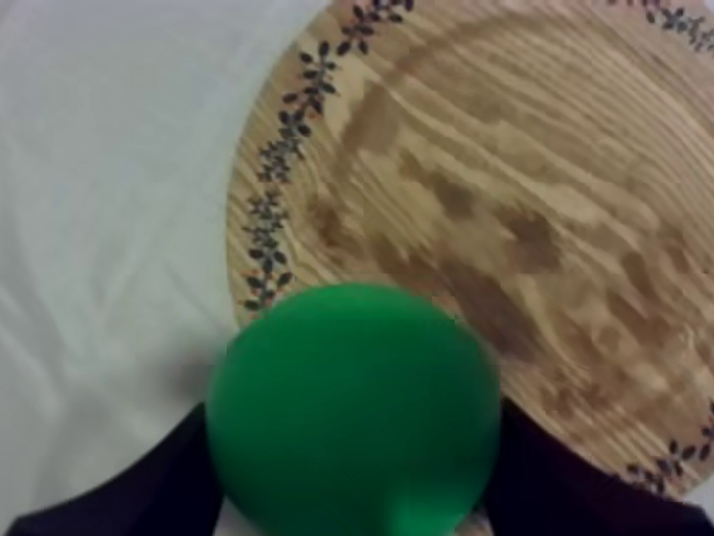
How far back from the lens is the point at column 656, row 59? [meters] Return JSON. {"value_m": 0.256}
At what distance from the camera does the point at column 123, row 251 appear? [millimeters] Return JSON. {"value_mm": 309}
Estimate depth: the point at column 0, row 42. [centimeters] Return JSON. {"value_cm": 32.1}
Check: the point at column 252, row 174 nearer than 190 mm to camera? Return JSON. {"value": false}
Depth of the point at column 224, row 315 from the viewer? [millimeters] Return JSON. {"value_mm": 297}
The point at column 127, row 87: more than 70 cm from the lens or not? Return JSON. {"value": false}
